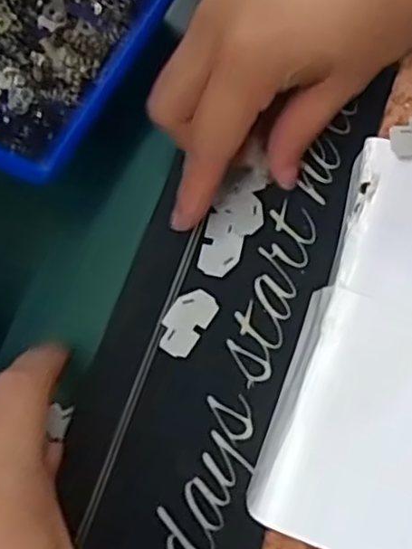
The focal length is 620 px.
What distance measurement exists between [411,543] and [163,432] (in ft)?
0.319

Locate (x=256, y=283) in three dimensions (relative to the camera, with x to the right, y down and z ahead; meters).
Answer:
(0.021, 0.003, 0.251)

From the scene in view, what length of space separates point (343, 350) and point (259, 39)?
0.100 m

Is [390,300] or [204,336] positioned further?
[204,336]

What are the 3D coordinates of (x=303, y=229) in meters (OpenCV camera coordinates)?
(0.040, -0.019, 0.252)

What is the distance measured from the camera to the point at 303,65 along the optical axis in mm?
188

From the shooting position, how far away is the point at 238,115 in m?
0.203

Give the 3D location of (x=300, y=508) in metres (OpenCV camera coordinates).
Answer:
(0.029, 0.068, 0.192)

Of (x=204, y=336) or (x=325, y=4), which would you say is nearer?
(x=325, y=4)

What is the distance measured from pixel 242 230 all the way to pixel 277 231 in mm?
15

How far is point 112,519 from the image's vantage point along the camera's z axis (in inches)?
9.63

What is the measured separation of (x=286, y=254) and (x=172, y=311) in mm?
50

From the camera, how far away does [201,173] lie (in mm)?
223

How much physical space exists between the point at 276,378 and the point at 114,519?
0.076 m

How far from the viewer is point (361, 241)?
0.662ft

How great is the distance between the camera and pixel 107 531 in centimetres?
24.4

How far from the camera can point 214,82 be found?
0.198 metres

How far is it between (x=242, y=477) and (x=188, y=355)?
0.048 meters

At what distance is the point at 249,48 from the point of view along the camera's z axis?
186mm

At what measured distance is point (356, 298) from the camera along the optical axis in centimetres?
19.9
